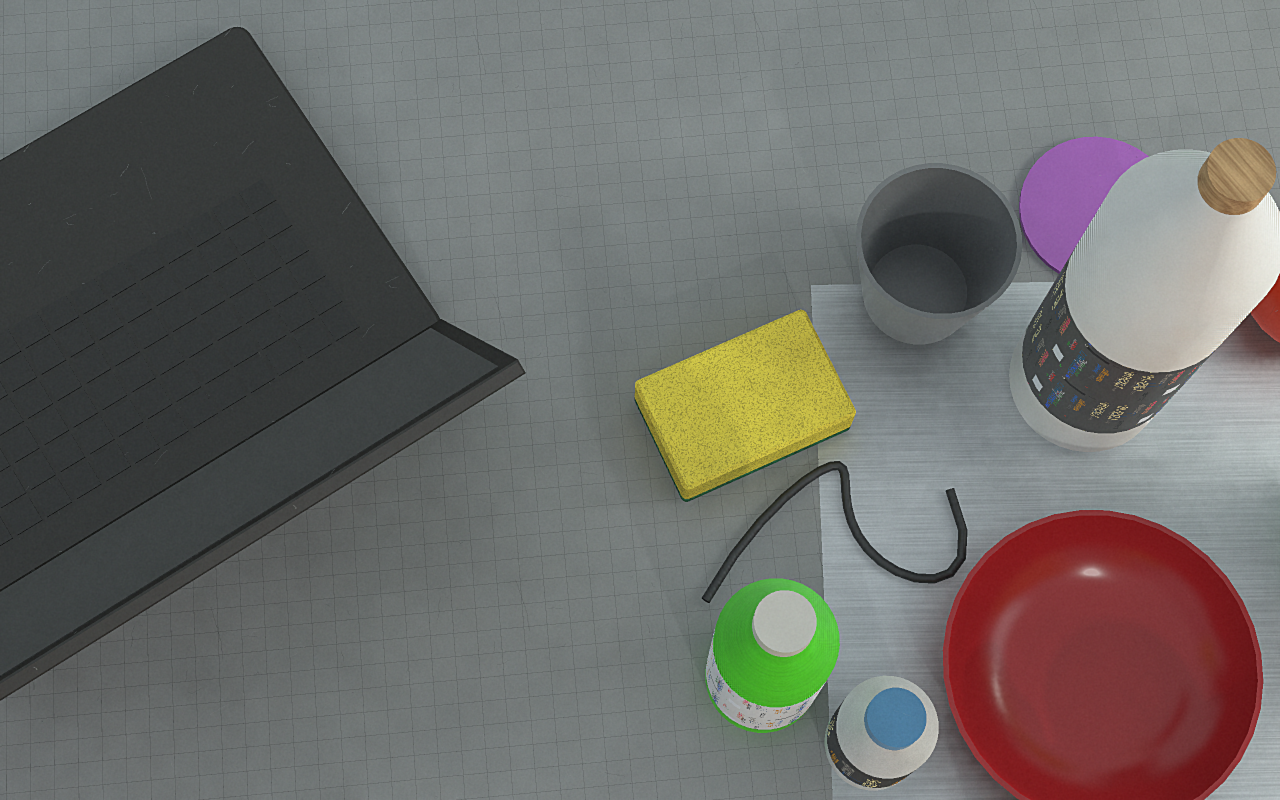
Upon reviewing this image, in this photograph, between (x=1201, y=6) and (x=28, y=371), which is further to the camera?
(x=1201, y=6)

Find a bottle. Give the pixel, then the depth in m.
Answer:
(881, 733), 0.999 m

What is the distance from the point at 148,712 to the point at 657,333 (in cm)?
36.0

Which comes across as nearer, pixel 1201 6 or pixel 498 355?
pixel 498 355

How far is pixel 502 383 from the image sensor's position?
3.143 feet

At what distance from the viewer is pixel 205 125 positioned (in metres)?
1.196

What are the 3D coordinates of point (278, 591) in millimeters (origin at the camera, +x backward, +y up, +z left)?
(-1128, -108, 205)

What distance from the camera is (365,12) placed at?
1.231m

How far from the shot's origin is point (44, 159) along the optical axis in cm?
118.9

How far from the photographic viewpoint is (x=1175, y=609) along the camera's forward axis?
1.114 meters

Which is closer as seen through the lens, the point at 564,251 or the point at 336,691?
the point at 336,691

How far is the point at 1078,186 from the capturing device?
1.197 metres

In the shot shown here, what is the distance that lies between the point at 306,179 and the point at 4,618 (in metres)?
0.317

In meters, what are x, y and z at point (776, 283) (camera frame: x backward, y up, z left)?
(-1.183, 0.069, -0.081)

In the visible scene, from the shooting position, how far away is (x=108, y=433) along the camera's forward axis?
114.0cm

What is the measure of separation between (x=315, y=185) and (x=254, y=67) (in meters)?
0.087

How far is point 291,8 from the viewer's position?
1.232 meters

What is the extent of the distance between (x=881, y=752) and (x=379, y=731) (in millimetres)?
283
